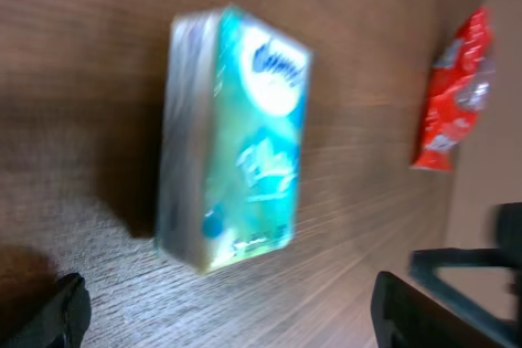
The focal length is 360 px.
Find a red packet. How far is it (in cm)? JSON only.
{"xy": [462, 71], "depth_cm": 34.6}
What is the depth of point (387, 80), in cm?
27.3
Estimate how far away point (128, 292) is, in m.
0.116
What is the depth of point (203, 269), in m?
0.102
